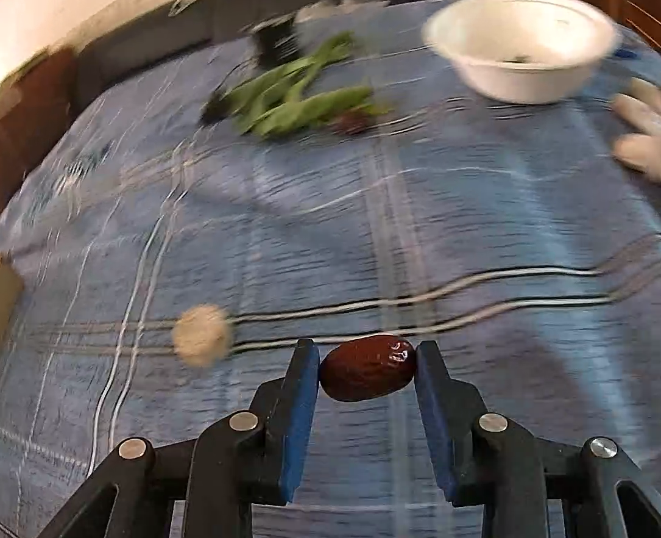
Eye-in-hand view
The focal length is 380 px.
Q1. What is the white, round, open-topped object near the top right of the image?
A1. It is a bowl.

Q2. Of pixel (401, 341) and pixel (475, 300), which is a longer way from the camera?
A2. Pixel (475, 300)

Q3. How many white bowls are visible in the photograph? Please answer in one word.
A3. One

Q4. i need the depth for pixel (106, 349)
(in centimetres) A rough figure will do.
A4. Approximately 19 centimeters

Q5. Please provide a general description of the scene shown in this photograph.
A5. A two-fingered gripper is positioned over a surface covered with a blue cloth patterned with light and dark lines, and a glossy reddish-brown item is held between its fingertips. A small, round, beige object lies on the cloth to the left. Green pods or leaves, a white bowl and some pale objects are visible farther back.

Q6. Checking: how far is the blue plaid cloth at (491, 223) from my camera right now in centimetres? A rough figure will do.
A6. Approximately 17 centimeters

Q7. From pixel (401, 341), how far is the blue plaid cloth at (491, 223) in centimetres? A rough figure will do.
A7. Approximately 9 centimeters

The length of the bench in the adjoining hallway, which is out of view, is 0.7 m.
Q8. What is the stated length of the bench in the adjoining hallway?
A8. The stated length of the bench is 0.7 m.

